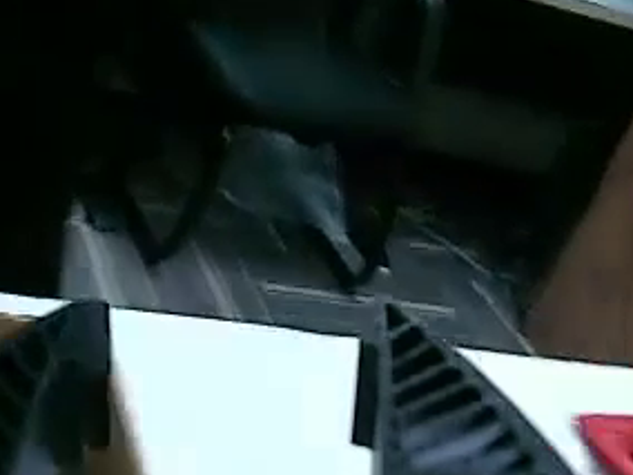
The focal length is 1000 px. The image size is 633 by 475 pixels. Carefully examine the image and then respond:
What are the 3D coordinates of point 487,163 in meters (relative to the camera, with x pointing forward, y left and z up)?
(2.524, -0.407, 0.181)

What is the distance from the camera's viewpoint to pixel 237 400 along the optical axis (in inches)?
20.39

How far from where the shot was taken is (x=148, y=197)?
1912mm

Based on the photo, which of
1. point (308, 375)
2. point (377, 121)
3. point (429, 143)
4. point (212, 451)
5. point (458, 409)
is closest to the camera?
point (458, 409)

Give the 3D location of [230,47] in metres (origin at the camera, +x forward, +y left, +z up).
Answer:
(1.745, 0.147, 0.332)

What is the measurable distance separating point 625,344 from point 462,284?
1.146 feet

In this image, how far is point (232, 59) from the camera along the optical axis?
171.4 centimetres

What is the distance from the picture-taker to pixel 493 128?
8.115 ft

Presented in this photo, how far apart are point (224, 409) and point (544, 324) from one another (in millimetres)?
1597

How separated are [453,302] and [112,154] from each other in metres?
0.733

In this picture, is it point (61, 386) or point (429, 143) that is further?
point (429, 143)

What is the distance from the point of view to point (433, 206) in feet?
7.862

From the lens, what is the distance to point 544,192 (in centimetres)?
228.1

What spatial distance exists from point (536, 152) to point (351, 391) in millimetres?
2070

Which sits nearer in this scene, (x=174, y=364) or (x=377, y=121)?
(x=174, y=364)

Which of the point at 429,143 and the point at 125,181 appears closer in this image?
the point at 125,181

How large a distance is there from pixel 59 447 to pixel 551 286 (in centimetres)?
196.9

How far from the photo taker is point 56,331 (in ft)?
0.391

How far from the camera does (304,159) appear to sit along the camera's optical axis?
2.240 metres

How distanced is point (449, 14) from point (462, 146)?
361mm

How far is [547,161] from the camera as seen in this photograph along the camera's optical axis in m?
2.576

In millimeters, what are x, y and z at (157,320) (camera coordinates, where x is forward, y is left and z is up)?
(544, 86, -45)

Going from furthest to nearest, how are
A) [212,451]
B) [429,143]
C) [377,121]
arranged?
[429,143] > [377,121] > [212,451]
